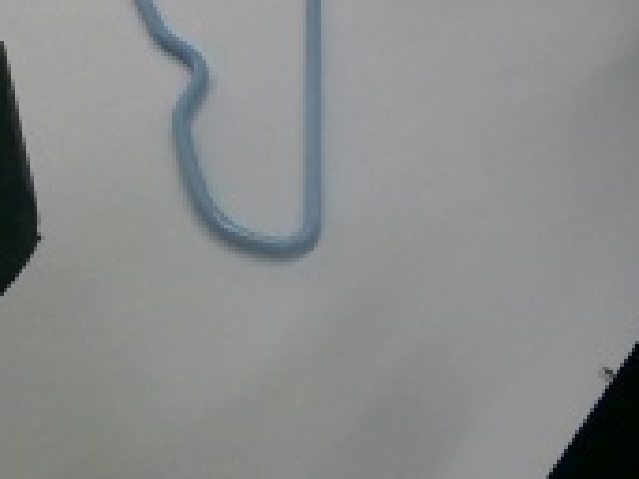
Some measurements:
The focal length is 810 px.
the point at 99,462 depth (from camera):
17.8 centimeters.
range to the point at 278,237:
21.6 centimeters.
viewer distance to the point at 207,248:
21.2 centimeters.
